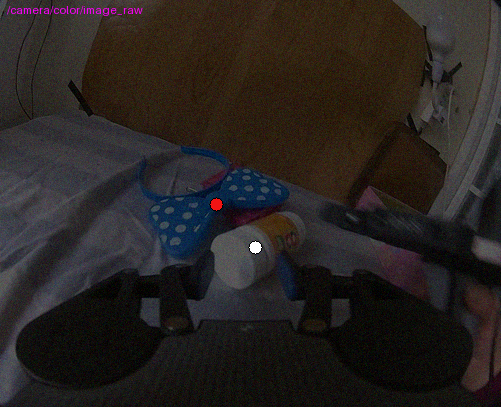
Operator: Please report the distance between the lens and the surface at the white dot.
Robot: 18.5cm
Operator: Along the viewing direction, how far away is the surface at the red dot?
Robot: 22.7cm
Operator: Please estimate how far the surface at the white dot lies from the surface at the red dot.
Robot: 6.6cm
